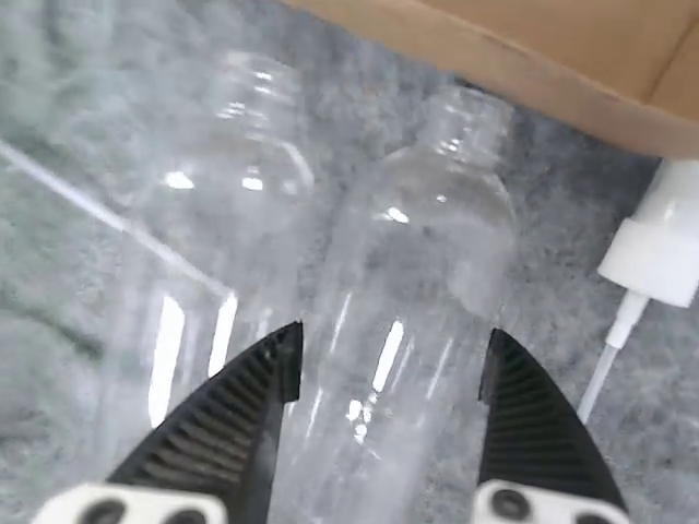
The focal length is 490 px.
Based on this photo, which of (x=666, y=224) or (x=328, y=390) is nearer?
(x=666, y=224)

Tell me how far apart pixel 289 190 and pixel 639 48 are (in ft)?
0.33

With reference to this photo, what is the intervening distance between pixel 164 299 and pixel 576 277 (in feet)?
0.40

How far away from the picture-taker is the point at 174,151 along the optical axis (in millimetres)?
138

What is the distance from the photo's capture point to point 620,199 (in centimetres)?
13.8

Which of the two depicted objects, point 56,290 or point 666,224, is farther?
point 56,290

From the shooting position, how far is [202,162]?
0.456 ft

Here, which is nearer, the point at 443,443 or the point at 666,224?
the point at 666,224

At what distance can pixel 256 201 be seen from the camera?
0.14 metres

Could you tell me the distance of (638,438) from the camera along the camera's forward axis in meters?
0.15

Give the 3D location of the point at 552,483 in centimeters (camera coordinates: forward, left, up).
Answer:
(8.1, -3.1, -3.6)

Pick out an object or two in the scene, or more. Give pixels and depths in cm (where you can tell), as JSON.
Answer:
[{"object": "box", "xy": [513, 56]}, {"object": "uncapped bottle", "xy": [426, 241], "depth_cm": 14.4}]

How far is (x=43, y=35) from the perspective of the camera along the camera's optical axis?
0.13 m

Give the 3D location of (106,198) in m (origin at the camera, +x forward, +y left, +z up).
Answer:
(0.141, 0.072, 0.019)

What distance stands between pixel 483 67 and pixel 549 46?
35 millimetres

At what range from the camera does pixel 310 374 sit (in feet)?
0.50

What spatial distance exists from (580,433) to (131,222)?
126mm

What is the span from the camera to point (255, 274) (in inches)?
5.76
